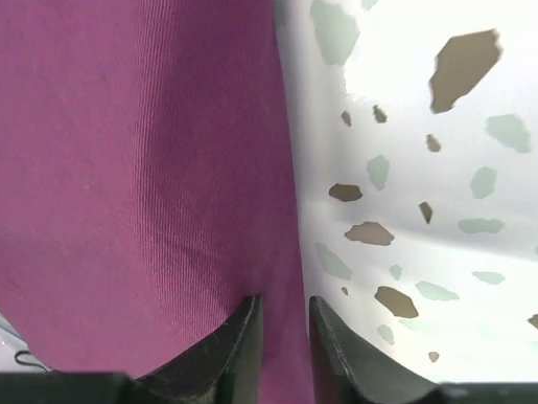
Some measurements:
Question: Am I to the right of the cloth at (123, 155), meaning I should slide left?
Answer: yes

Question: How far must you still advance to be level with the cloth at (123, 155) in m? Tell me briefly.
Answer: Close to 0.021 metres.

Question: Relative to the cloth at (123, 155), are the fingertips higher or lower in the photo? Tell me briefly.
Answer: The fingertips are lower in the photo.

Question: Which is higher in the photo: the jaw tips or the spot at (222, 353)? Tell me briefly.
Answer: The jaw tips are higher in the photo.

